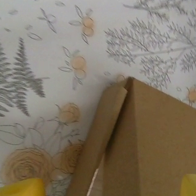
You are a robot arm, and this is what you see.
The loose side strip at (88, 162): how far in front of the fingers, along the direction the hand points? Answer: ~3.0 inches
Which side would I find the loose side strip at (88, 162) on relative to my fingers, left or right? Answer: left
